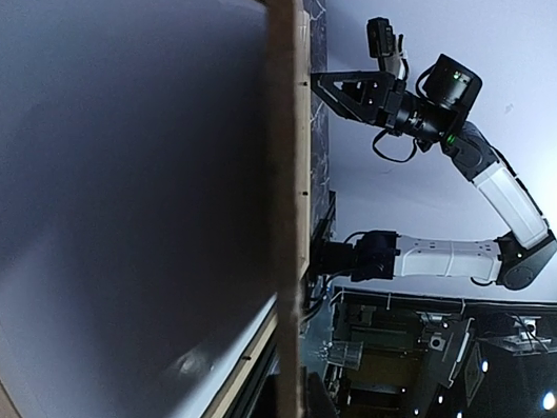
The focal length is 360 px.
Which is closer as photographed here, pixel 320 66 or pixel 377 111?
pixel 377 111

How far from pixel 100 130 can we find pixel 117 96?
1.8 centimetres

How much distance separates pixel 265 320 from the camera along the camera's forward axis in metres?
0.374

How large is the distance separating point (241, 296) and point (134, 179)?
184mm

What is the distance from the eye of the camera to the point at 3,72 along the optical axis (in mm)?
89

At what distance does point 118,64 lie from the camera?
0.466ft

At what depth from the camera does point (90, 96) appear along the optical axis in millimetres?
128

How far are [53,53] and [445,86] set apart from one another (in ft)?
1.502

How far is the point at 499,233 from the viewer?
73.7 cm

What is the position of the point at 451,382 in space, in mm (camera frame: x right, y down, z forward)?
(429, 439, 765)

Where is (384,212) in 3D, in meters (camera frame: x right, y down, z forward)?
(0.245, 0.008, 0.809)

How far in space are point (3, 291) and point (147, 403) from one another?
0.118 metres

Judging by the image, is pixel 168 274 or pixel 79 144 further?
pixel 168 274

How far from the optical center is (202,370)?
0.806 ft

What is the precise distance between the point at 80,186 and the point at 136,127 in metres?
0.045

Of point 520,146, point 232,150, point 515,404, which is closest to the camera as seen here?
point 232,150

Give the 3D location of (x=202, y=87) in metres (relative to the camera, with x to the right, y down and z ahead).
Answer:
(-0.050, -0.079, 0.224)

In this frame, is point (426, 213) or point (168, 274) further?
point (426, 213)

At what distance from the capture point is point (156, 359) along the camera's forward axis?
0.189 m

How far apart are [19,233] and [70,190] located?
2.8 centimetres

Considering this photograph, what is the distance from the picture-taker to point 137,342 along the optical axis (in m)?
0.172

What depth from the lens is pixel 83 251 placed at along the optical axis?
13.5 centimetres

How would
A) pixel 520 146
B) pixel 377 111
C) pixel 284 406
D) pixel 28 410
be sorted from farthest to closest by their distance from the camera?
1. pixel 520 146
2. pixel 377 111
3. pixel 28 410
4. pixel 284 406
